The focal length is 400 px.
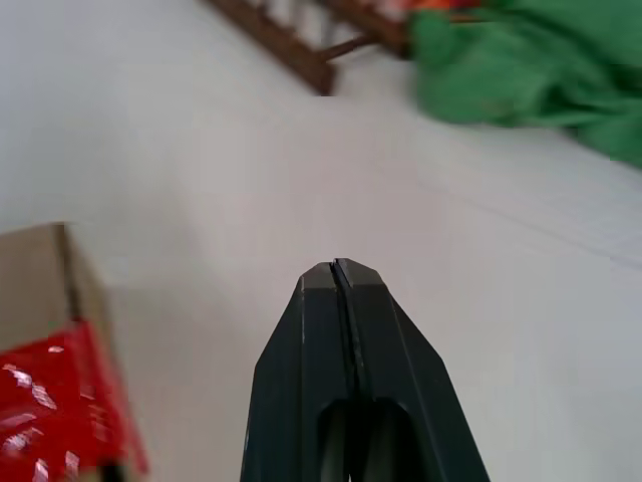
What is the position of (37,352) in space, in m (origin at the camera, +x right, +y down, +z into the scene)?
(-0.086, 0.035, 0.120)

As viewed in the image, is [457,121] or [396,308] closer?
[396,308]

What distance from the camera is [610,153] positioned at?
33.3cm

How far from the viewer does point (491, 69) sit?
29.8 cm

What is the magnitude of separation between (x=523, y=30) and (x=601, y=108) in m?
0.095

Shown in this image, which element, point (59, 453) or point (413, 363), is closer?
point (413, 363)

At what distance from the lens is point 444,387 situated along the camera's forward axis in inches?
2.42

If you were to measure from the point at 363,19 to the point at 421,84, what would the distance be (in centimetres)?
9.2

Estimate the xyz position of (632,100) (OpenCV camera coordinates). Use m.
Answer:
(0.269, -0.117, 0.329)

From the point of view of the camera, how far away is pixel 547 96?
0.322 metres

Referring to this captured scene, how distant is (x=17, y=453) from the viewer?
0.108 metres

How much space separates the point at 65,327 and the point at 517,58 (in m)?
0.334

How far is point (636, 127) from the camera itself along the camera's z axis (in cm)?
32.8

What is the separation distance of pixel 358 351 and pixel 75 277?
0.121 metres

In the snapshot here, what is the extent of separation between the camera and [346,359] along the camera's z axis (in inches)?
2.48

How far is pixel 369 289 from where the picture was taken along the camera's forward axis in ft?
0.249

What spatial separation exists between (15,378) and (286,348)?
3.96 inches

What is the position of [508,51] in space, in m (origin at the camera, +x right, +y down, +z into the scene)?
(0.147, -0.142, 0.295)

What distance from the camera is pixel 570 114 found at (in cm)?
32.5

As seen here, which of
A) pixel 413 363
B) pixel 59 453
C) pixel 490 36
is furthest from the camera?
pixel 490 36

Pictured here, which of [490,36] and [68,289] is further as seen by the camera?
[490,36]

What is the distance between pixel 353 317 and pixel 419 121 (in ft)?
0.950

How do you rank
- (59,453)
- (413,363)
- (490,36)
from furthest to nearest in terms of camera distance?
(490,36) > (59,453) > (413,363)
